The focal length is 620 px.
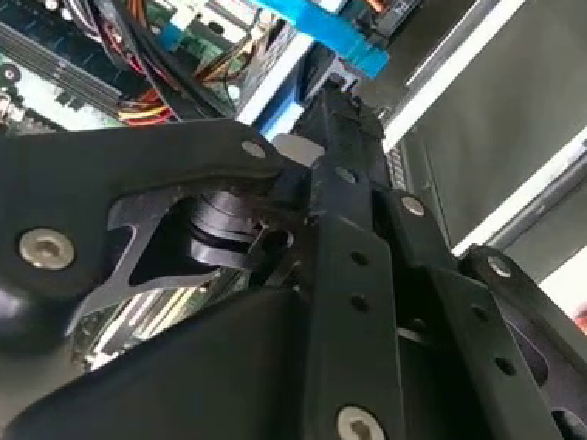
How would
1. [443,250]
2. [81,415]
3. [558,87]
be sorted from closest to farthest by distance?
1. [81,415]
2. [443,250]
3. [558,87]

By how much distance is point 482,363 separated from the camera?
8.4 cm

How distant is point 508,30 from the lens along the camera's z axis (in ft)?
0.956

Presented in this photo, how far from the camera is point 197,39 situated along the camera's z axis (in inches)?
12.54

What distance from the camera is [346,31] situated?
0.541ft

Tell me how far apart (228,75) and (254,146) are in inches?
6.67

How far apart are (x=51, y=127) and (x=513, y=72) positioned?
0.834 feet

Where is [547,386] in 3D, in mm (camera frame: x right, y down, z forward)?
(43, 28, 106)

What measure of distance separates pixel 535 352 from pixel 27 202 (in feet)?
0.278

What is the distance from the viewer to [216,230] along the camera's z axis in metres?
0.109

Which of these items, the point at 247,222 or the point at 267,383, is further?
the point at 247,222

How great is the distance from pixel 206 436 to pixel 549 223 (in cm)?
14.7

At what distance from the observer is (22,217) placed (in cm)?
7.3

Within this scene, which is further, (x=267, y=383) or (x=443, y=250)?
(x=443, y=250)

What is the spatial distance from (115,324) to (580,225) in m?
0.252

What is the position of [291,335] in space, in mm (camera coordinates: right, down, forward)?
(0, 15, 81)

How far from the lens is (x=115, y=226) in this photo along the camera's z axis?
0.294ft

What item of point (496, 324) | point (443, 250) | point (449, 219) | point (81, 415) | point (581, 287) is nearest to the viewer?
point (81, 415)

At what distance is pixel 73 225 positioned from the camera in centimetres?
7.6

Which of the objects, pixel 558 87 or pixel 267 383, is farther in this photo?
pixel 558 87

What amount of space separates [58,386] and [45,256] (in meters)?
0.014

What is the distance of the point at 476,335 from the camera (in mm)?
89

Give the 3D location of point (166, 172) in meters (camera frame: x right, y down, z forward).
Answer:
(-0.020, -0.007, 0.095)
